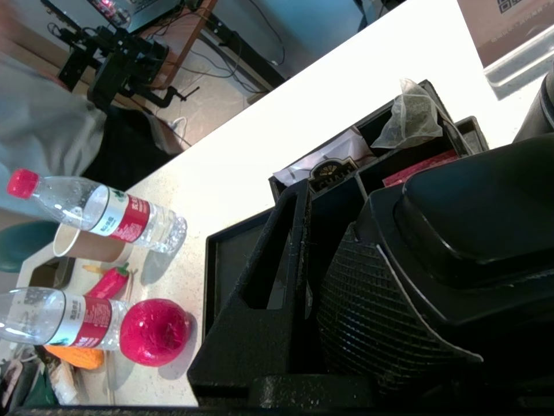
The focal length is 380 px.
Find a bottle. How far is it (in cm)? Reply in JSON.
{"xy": [87, 205], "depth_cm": 45.9}
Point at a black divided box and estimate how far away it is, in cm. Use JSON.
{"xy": [338, 201], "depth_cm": 34.2}
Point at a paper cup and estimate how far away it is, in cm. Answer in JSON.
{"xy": [77, 243], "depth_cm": 56.3}
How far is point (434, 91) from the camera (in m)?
0.30
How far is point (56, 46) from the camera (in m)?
2.49
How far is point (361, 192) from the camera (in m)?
0.33
